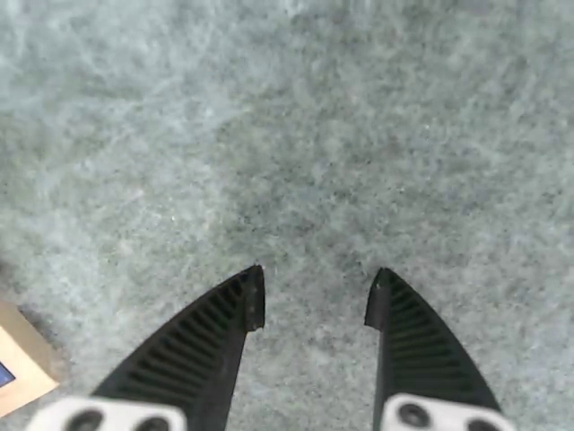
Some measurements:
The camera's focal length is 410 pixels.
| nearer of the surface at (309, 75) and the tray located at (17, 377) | the surface at (309, 75) |
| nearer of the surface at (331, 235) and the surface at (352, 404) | the surface at (331, 235) |
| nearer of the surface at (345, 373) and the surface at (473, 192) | the surface at (473, 192) |
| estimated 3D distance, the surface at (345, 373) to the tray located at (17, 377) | 115mm |
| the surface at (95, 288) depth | 138mm |
